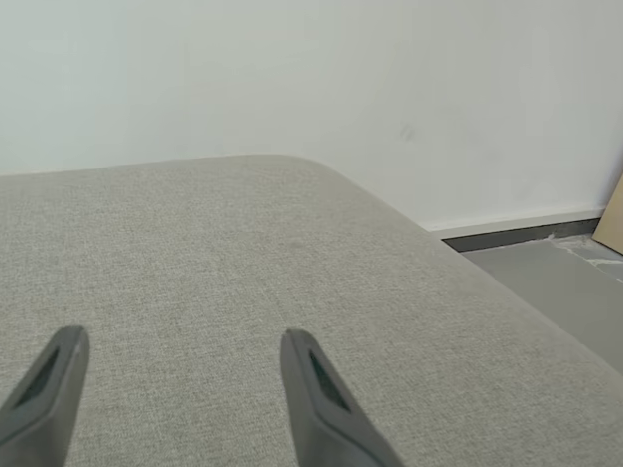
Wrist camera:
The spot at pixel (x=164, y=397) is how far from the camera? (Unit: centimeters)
21
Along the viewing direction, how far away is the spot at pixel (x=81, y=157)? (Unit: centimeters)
67
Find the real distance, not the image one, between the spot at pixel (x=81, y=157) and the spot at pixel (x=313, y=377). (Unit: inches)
27
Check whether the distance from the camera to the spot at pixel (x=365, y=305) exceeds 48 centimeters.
No
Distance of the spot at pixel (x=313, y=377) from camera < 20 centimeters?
Yes
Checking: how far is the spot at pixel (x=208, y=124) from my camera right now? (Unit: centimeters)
74
